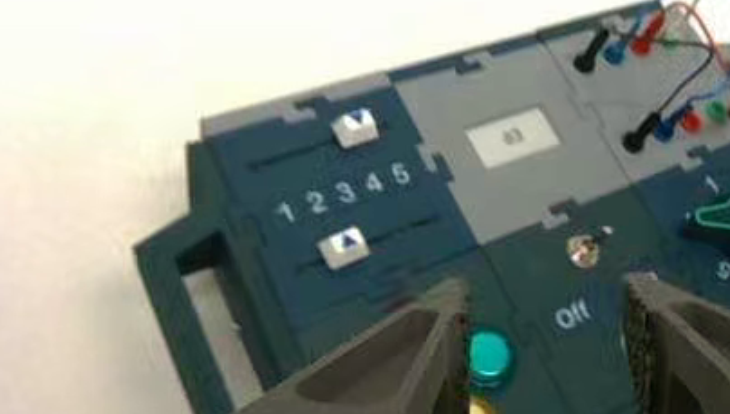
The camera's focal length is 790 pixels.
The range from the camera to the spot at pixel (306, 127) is 39.7 cm.
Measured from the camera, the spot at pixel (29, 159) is 46.1 cm away.
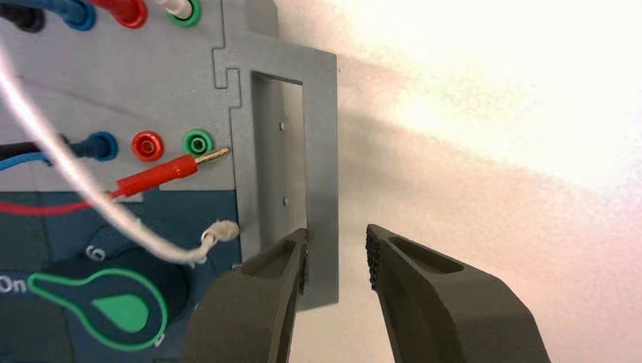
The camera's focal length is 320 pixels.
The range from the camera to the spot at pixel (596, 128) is 21.6 cm.
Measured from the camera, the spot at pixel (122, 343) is 14.8 cm away.
